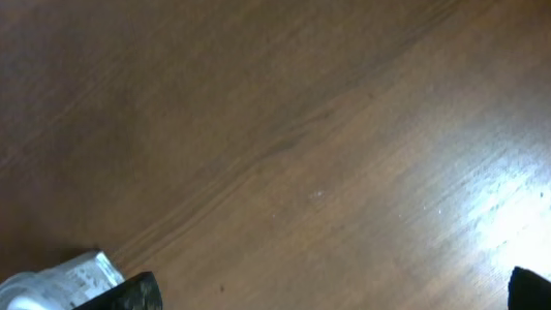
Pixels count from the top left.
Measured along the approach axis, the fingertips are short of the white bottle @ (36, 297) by 0.128 metres.
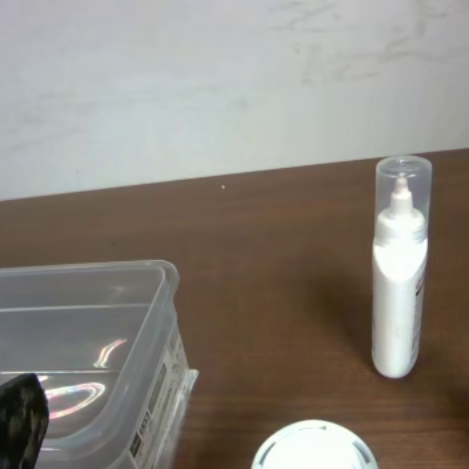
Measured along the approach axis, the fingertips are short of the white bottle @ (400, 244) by 0.151 metres.
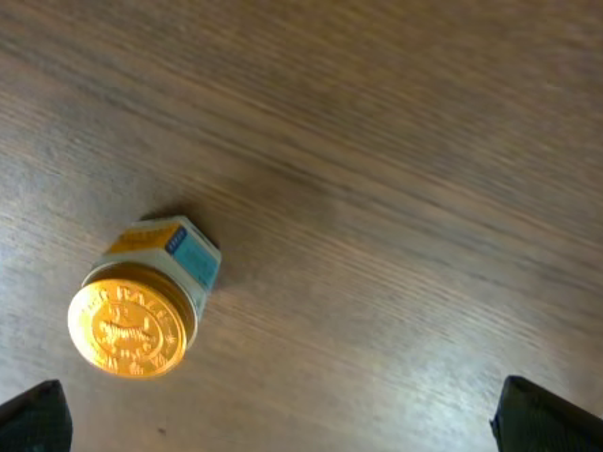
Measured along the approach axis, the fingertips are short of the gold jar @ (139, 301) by 0.043 metres.
